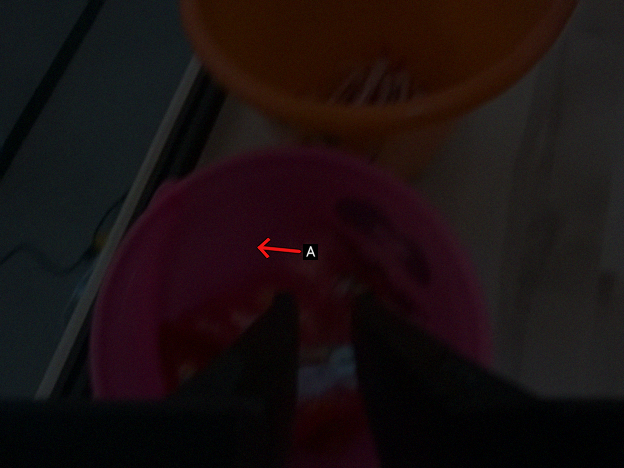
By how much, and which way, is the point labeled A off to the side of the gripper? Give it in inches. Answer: left 1.0
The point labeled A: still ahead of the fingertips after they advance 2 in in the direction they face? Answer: Yes
